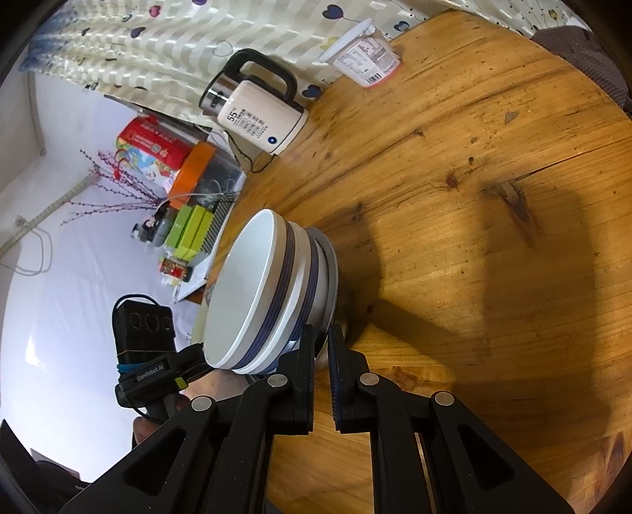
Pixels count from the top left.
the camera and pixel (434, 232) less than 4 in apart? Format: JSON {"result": false}
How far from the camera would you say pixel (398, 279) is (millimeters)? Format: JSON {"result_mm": 151}
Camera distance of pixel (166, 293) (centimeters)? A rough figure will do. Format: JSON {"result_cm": 117}
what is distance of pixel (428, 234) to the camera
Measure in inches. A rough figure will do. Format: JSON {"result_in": 6}
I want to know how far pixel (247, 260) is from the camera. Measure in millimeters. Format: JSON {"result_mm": 184}
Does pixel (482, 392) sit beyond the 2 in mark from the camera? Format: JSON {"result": true}
